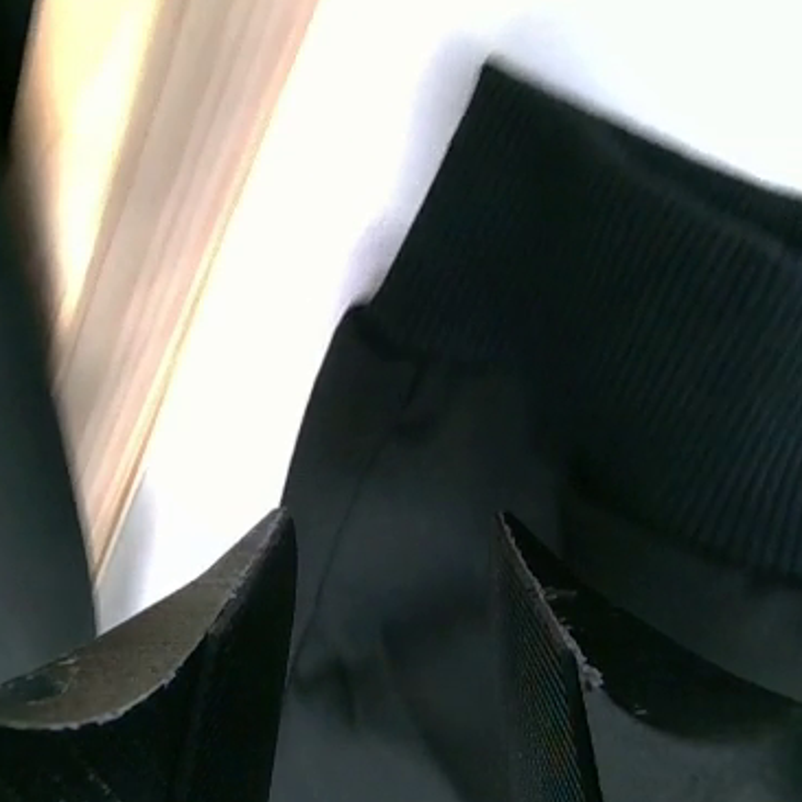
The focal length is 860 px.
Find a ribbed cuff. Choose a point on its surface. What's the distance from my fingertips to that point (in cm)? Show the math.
Where the fingertips would meet: pixel (388, 534), depth ≈ 14.9 cm
Ribbed cuff: pixel (787, 386), depth ≈ 13.3 cm
Forward = object depth - fingertip depth = 13.3 - 14.9 = -1.6 cm
Right of the fingertips ≈ 6.2 cm
Down from the fingertips ≈ -2.5 cm
Straight-line distance = sqrt(forward^2 + right^2 + down^2) = sqrt((-1.6)^2 + 6.2^2 + (-2.5)^2) = 6.9 cm
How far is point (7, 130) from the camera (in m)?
0.119
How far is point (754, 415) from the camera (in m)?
0.136
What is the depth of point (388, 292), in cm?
16.5
